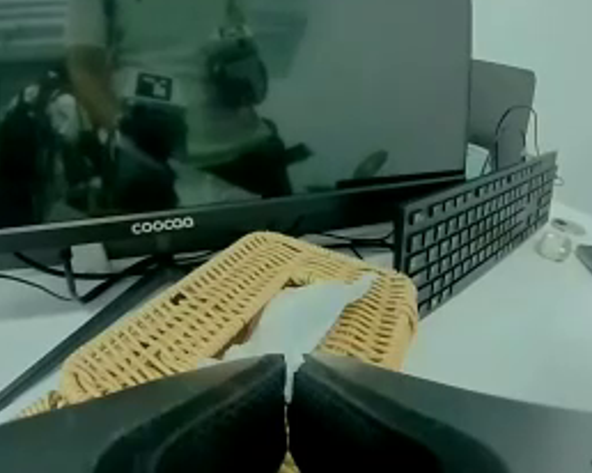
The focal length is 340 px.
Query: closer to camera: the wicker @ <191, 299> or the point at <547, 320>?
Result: It looks like the wicker @ <191, 299> is nearer.
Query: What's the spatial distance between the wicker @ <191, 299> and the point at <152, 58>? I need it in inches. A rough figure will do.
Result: 6 in or so.
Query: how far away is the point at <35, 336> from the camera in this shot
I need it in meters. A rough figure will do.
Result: 0.26 m from the camera.
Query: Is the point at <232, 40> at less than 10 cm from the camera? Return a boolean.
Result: false
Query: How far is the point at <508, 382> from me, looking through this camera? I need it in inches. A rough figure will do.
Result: Roughly 11 in.
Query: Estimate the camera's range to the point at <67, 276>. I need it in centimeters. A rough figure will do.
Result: It's roughly 24 cm from the lens.
